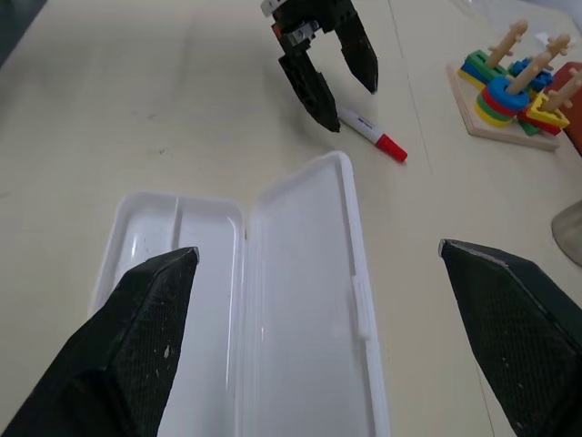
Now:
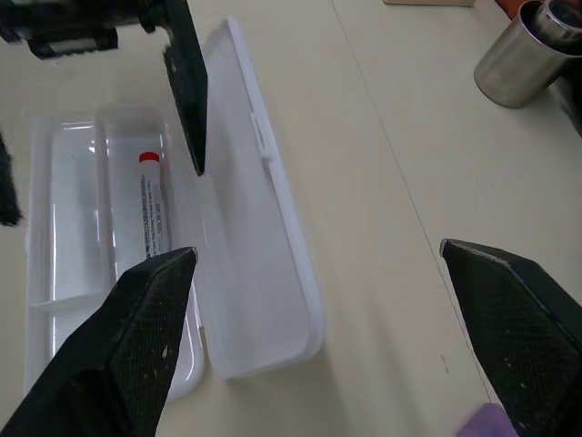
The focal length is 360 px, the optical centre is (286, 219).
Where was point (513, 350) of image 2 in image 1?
on the gripper
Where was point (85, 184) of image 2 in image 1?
hidden
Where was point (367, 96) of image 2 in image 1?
[441, 229]
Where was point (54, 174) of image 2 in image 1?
[124, 254]
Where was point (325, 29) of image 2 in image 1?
[409, 151]
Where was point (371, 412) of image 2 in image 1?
out of view
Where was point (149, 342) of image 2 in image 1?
on the gripper
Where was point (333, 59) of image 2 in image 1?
[413, 183]
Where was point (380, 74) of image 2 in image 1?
[457, 207]
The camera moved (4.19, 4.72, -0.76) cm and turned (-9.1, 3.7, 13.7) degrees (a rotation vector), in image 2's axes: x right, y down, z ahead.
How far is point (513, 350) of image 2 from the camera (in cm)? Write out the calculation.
Match in image 1: it moves with the camera, so can't triangulate
Depth by eye: about 7.1 cm
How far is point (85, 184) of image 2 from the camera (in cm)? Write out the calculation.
Match in image 1: hidden, so can't triangulate
Depth by eye: about 26.1 cm
